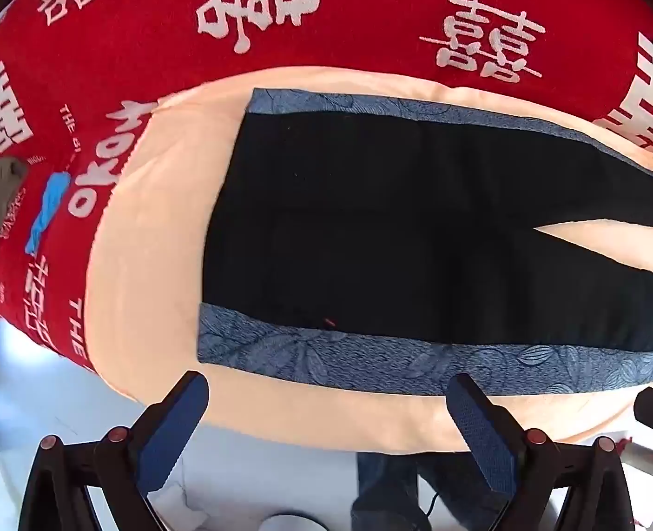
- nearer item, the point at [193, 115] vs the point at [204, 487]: the point at [193, 115]
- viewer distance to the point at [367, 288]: 265 mm
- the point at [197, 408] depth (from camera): 94 mm
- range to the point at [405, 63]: 354 mm
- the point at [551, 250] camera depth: 226 mm
